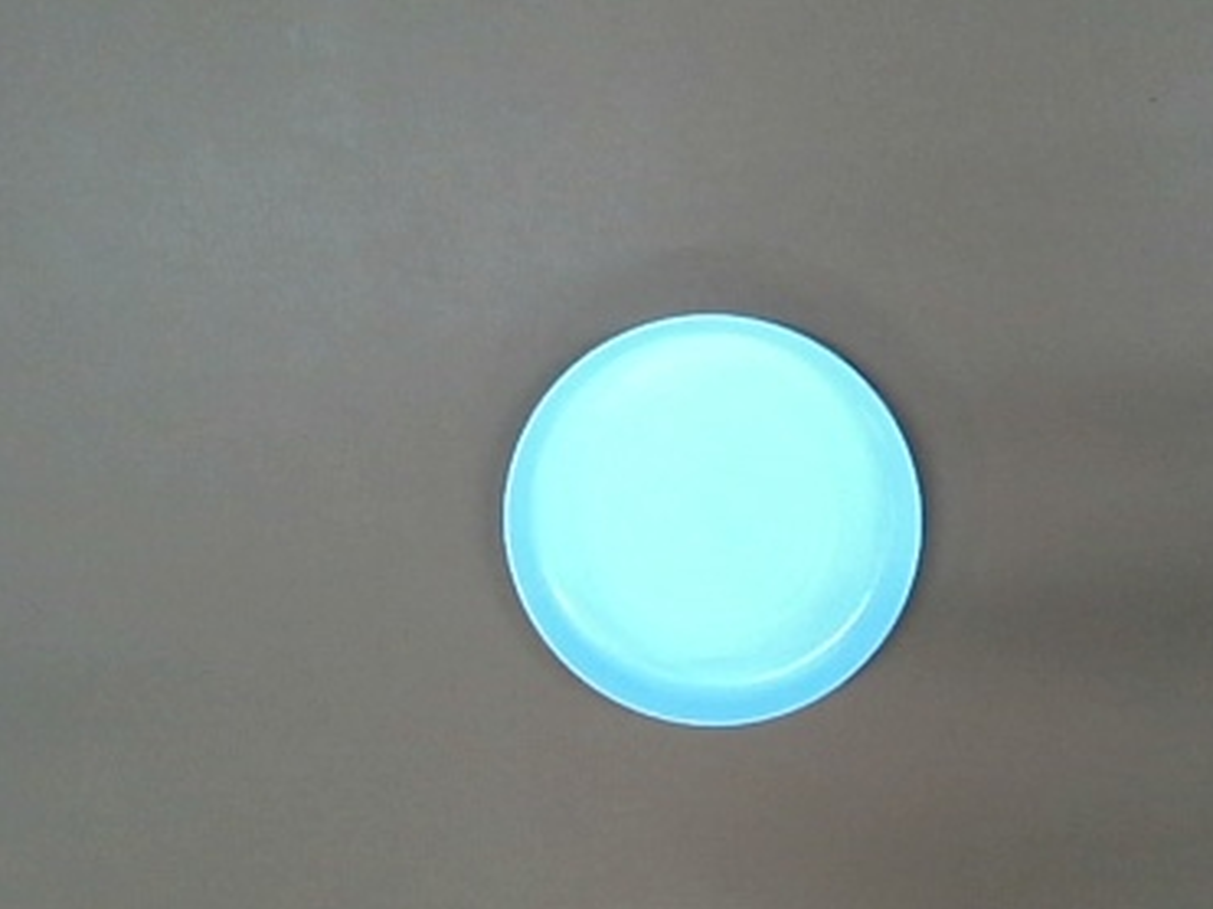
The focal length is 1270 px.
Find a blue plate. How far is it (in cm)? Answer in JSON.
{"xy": [707, 505], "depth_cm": 57.8}
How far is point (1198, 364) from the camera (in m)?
0.564
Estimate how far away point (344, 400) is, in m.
0.572
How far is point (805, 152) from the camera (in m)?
0.547
